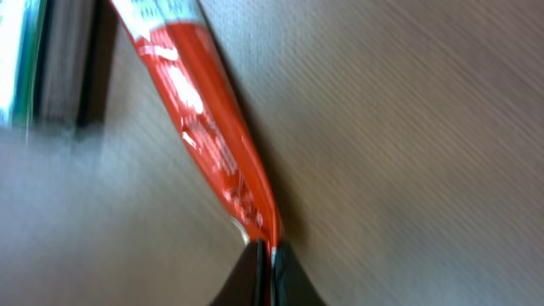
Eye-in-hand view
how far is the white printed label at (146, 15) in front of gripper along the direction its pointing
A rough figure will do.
About 4 cm.
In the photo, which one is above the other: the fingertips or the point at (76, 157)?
The point at (76, 157).
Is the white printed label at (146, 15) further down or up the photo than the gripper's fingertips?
Up.
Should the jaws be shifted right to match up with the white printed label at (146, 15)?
No.
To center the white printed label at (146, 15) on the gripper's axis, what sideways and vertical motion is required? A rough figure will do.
5 cm to the left and 8 cm up.
